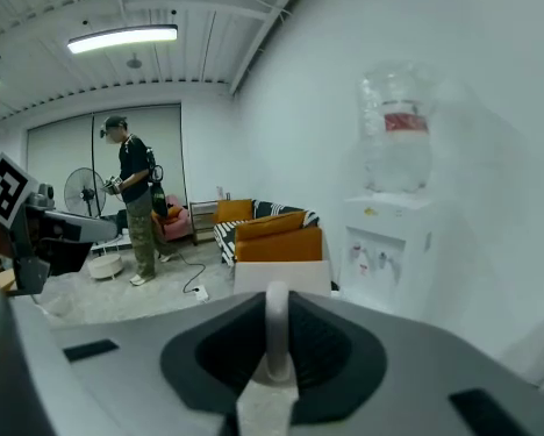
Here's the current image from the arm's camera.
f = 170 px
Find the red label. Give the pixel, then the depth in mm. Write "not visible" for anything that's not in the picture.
(401, 122), 420 millimeters

